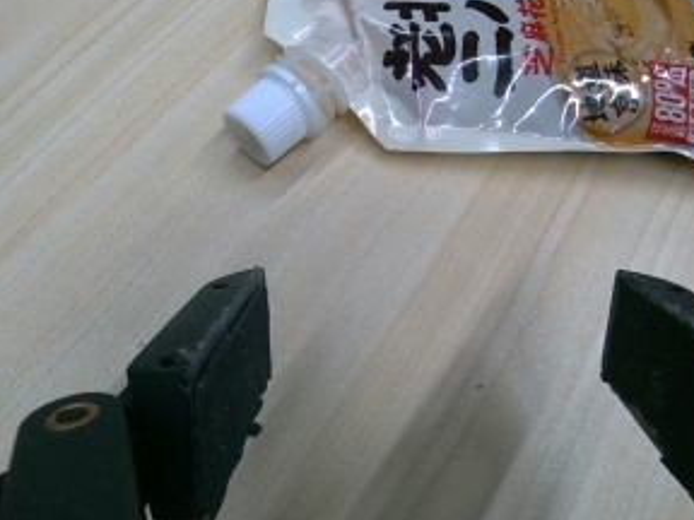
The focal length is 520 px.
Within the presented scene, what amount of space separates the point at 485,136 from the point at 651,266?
0.06 meters

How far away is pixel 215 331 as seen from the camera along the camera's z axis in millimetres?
79

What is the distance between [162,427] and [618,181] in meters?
0.14

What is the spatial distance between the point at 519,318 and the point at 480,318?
1.0cm

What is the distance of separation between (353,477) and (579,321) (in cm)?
6.9

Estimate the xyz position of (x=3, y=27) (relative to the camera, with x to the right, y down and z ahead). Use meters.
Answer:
(-0.095, -0.065, 0.156)

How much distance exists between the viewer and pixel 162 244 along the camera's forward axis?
13.3 cm

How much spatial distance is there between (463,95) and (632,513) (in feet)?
0.37

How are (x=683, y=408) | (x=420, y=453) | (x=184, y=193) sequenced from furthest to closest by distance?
(x=184, y=193) > (x=420, y=453) > (x=683, y=408)

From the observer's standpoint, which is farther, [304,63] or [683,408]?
[304,63]

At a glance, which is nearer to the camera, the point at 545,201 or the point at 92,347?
the point at 92,347

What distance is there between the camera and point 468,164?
0.481ft

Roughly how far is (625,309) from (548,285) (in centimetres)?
5.8

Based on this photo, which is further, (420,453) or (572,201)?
(572,201)

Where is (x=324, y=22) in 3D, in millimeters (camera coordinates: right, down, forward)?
(-6, -65, 146)

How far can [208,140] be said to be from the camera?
0.477ft

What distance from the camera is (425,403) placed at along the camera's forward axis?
12.0 cm

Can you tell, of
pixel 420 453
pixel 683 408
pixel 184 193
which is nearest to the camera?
pixel 683 408

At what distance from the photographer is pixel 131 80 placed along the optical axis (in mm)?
152

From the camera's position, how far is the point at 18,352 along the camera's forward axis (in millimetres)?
121

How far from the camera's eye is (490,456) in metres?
0.12

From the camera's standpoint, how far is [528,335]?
0.13m

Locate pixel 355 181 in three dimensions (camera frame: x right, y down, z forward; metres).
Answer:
(0.003, -0.021, 0.143)
